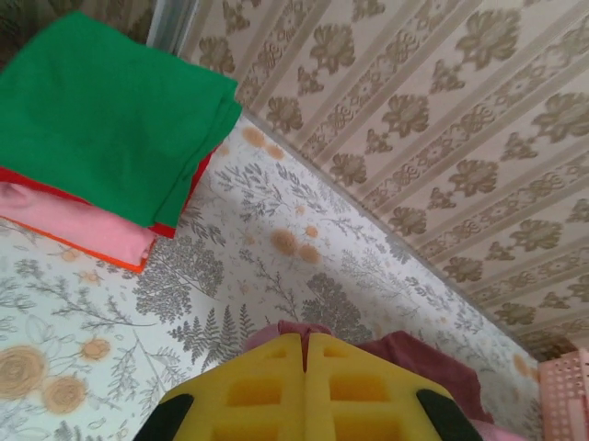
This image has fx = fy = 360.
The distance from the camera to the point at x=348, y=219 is 58.2cm.
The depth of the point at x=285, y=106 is 58.2cm.
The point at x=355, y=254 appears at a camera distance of 55.0cm.
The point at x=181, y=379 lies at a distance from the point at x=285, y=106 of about 42.7cm.
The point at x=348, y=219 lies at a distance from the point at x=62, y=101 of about 40.9cm.
